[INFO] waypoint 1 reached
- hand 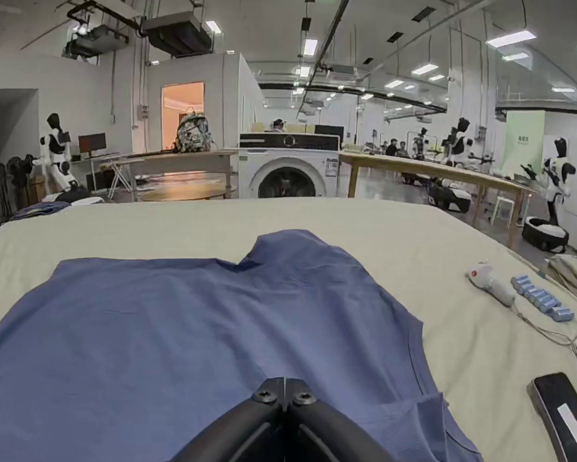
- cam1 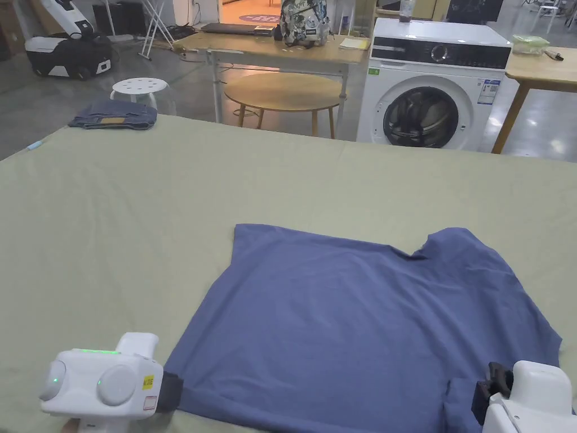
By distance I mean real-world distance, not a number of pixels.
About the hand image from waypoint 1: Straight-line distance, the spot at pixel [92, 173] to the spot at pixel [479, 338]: 19.9 feet.
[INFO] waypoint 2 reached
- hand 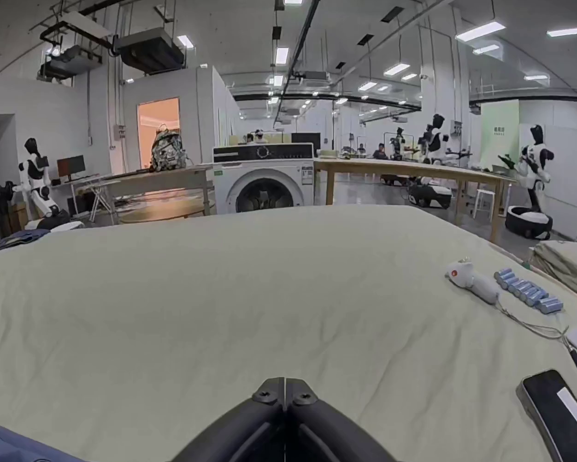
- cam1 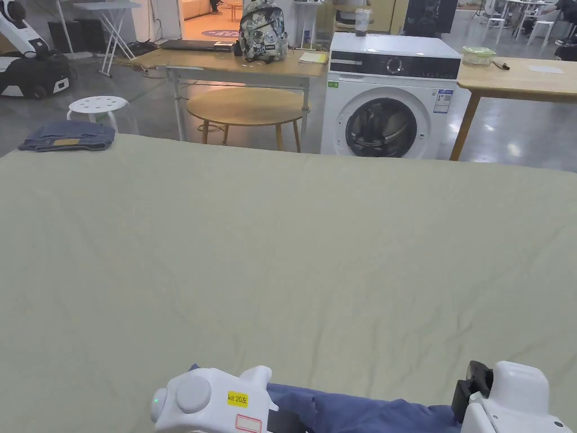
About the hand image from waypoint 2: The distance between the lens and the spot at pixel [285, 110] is 26.0 feet.
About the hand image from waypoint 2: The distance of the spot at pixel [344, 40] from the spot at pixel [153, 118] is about 21.9 feet.
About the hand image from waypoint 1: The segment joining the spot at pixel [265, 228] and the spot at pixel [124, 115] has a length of 20.7 feet.
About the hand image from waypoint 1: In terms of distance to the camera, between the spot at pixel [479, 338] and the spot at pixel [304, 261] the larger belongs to the spot at pixel [304, 261].
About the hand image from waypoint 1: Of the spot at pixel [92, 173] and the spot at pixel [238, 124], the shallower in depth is the spot at pixel [92, 173].
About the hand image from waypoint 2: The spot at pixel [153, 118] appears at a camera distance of 19.7 feet.
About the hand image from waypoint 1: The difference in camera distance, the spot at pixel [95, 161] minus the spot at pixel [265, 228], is 12.4 feet.
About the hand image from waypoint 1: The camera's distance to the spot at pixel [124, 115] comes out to 16.4 feet.
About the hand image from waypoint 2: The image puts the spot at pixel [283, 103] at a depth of 25.8 feet.
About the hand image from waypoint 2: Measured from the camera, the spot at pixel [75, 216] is 13.5 feet away.
